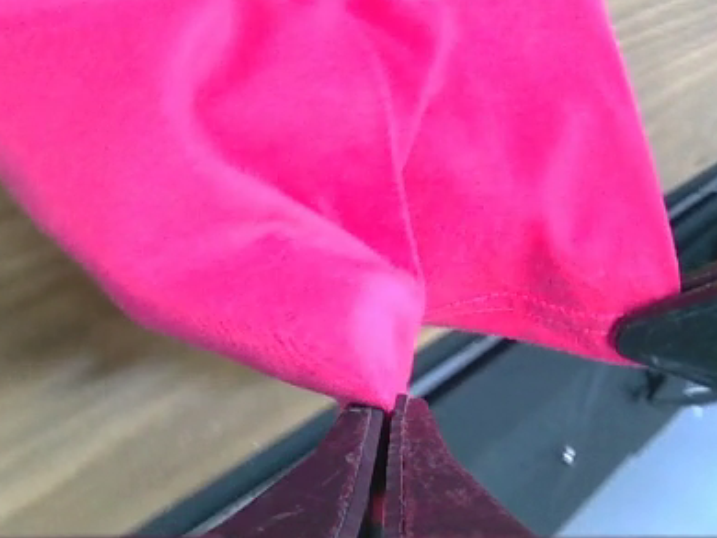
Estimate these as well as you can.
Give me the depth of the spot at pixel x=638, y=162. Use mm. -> 203 millimetres.
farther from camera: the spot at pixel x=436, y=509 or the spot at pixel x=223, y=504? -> The spot at pixel x=223, y=504.
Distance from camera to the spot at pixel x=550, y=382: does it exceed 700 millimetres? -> No.
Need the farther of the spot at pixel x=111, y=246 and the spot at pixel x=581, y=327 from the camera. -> The spot at pixel x=581, y=327.
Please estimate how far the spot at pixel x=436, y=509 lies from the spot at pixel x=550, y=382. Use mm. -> 261 millimetres.
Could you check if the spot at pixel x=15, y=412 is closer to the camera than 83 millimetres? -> No.
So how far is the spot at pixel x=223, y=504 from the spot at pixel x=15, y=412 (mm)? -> 70 millimetres.
